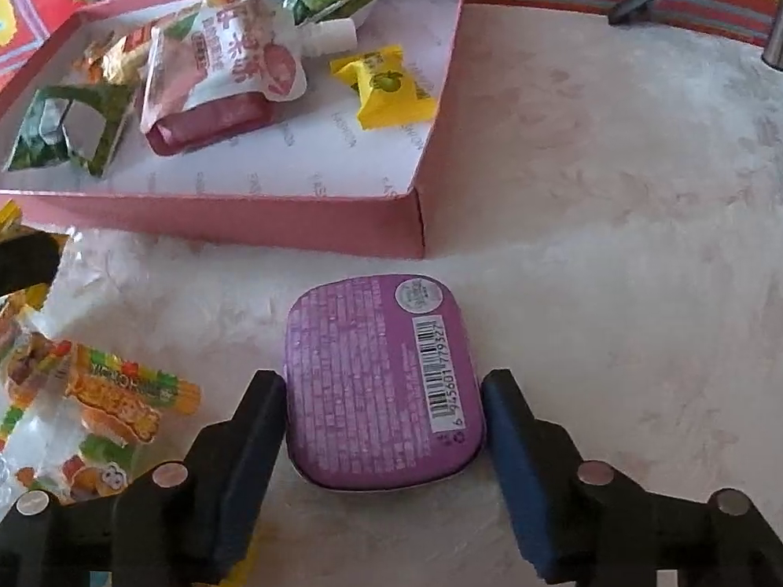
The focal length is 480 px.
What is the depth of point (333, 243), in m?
0.15
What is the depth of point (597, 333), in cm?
13.1
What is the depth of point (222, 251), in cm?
16.5
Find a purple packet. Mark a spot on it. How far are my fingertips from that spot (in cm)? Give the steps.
Where the fingertips would meet: pixel (391, 388), depth ≈ 12.9 cm
Purple packet: pixel (378, 366), depth ≈ 11.4 cm
Forward = object depth − fingertip depth = 11.4 − 12.9 = -1.5 cm
Right of the fingertips ≈ -0.3 cm
Down from the fingertips ≈ -1.0 cm
Distance = √(forward² + right² + down²) = √((-1.5)² + (-0.3)² + (-1.0)²) = 1.8 cm
